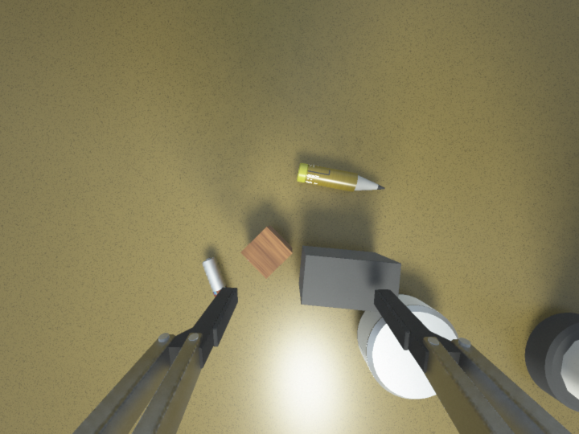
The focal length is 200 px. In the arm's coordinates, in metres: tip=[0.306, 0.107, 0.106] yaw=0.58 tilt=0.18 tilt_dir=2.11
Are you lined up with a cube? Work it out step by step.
Cube: pixel (267, 251)
Going straight down, the gripper lands at: (304, 290)
Gap right in the picture ≈ -0.032 m
Gap up in the picture ≈ 0.027 m
Picture right, in the arm's axes = (cos(yaw), sin(yaw)) = (cos(0.58), sin(0.58)) = (0.836, 0.548)
Picture up, in the arm's axes = (-sin(yaw), cos(yaw)) = (-0.548, 0.836)
Move = gap right × picture right + gap up × picture up = -0.032 × (0.836, 0.548) + 0.027 × (-0.548, 0.836) = (-0.042, 0.005) m
Goal = tip + move = (0.306, 0.107) + (-0.042, 0.005) = (0.264, 0.112) m
Length of the move = √((-0.042)² + 0.005²) = 0.042 m
Lined up (within 0.02 m)? 0.042 ≥ 0.02, so no
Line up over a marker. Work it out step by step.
Marker: pixel (334, 178)
Going straight down, the gripper lands at: (304, 290)
Gap right in the picture ≈ 0.031 m
Gap up in the picture ≈ 0.095 m
Picture right, in the arm's axes = (cos(yaw), sin(yaw)) = (cos(0.58), sin(0.58)) = (0.836, 0.548)
Picture up, in the arm's axes = (-sin(yaw), cos(yaw)) = (-0.548, 0.836)
Move = gap right × picture right + gap up × picture up = 0.031 × (0.836, 0.548) + 0.095 × (-0.548, 0.836) = (-0.026, 0.096) m
Goal = tip + move = (0.306, 0.107) + (-0.026, 0.096) = (0.280, 0.203) m
Length of the move = √((-0.026)² + 0.096²) = 0.099 m
Already lined up (within 0.02 m)? 0.099 ≥ 0.02, so no
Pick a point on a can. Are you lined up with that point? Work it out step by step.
Can: pixel (391, 355)
Going straight down, the gripper lands at: (304, 290)
Gap right in the picture ≈ 0.078 m
Gap up in the picture ≈ -0.063 m
Picture right, in the arm's axes = (cos(yaw), sin(yaw)) = (cos(0.58), sin(0.58)) = (0.836, 0.548)
Picture up, in the arm's axes = (-sin(yaw), cos(yaw)) = (-0.548, 0.836)
Move = gap right × picture right + gap up × picture up = 0.078 × (0.836, 0.548) + (-0.063) × (-0.548, 0.836) = (0.100, -0.010) m
Goal = tip + move = (0.306, 0.107) + (0.100, -0.010) = (0.406, 0.097) m
Length of the move = √(0.100² + (-0.010)²) = 0.100 m
Lined up (within 0.02 m)? 0.100 ≥ 0.02, so no
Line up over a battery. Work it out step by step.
Battery: pixel (214, 275)
Going straight down, the gripper lands at: (304, 290)
Gap right in the picture ≈ -0.087 m
Gap up in the picture ≈ 0.001 m
Picture right, in the arm's axes = (cos(yaw), sin(yaw)) = (cos(0.58), sin(0.58)) = (0.836, 0.548)
Picture up, in the arm's axes = (-sin(yaw), cos(yaw)) = (-0.548, 0.836)
Move = gap right × picture right + gap up × picture up = -0.087 × (0.836, 0.548) + 0.001 × (-0.548, 0.836) = (-0.073, -0.047) m
Goal = tip + move = (0.306, 0.107) + (-0.073, -0.047) = (0.233, 0.060) m
Length of the move = √((-0.073)² + (-0.047)²) = 0.087 m
Already lined up (within 0.02 m)? 0.087 ≥ 0.02, so no
